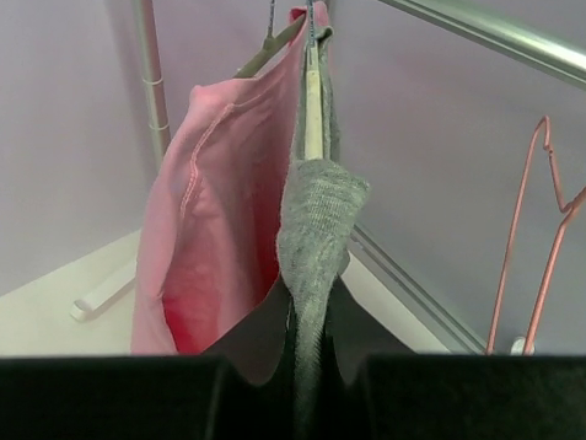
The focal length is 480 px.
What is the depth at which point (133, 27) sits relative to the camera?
0.56 meters

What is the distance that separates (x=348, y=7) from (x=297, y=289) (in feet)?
2.12

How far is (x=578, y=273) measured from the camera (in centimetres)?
56.6

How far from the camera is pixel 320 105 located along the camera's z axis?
6.10 inches

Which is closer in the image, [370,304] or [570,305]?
[570,305]

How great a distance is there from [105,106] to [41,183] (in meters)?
0.13

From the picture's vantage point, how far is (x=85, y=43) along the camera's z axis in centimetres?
54.0

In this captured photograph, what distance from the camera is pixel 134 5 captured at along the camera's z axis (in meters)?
0.46

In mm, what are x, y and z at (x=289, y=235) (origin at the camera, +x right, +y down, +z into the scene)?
(-1, 4, 126)

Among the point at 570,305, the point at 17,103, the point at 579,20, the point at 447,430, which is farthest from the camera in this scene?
the point at 570,305

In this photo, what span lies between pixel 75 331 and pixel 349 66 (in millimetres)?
551

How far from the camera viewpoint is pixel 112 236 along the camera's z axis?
0.77m

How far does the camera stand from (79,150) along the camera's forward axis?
0.63 meters

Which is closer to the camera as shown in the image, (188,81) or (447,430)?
(447,430)

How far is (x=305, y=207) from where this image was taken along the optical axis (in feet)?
0.42

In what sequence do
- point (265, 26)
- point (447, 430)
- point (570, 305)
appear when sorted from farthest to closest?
1. point (265, 26)
2. point (570, 305)
3. point (447, 430)

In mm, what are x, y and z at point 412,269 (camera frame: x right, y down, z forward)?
(206, 86, 826)

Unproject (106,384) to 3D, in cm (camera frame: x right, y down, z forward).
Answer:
(-1.3, 1.1, 3.4)

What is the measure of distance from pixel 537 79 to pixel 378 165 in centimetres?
31.2

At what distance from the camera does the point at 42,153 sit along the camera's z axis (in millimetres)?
596

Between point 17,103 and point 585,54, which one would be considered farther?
point 17,103

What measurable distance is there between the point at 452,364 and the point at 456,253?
0.73m

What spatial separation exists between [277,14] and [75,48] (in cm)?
28.8
